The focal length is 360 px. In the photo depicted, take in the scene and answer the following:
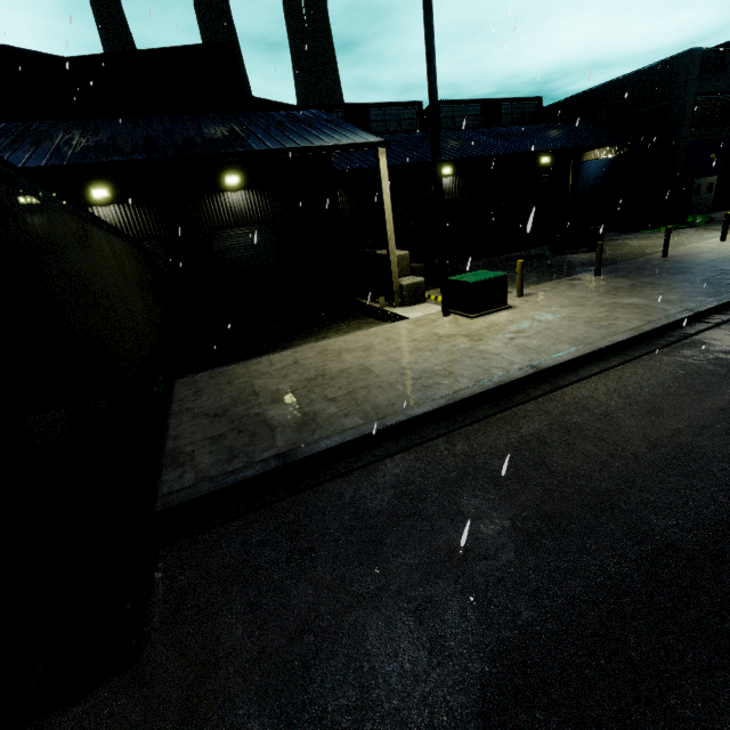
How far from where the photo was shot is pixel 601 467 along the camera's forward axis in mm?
4770

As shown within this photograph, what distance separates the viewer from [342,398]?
708cm

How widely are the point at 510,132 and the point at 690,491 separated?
2843 cm

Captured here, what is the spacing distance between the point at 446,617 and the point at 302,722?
1.39 m

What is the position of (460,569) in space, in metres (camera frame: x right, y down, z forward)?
(0.97, 2.08, 3.71)

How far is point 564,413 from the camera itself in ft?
19.8

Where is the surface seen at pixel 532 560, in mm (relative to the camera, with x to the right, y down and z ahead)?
(1690, 1978, 3691)

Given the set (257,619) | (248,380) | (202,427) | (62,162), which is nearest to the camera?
(257,619)

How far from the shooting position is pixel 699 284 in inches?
422

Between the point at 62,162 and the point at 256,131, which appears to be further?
the point at 256,131

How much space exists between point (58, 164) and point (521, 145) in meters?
23.7

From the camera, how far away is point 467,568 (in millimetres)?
3711

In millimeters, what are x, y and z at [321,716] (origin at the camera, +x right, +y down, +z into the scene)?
(-332, 2659, 2758)

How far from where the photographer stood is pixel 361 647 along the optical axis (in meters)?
3.17

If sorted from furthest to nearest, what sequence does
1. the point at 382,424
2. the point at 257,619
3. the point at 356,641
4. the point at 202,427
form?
the point at 202,427 → the point at 382,424 → the point at 257,619 → the point at 356,641

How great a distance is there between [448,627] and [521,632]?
0.61m

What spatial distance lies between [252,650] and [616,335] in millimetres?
8649

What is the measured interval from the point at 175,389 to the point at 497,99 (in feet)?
112

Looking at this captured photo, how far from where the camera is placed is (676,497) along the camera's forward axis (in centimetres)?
415

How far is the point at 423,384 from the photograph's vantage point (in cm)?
714

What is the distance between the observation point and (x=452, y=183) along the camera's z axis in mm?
26797

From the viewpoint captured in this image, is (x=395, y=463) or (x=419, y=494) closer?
(x=419, y=494)

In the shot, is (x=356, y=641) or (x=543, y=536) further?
(x=543, y=536)
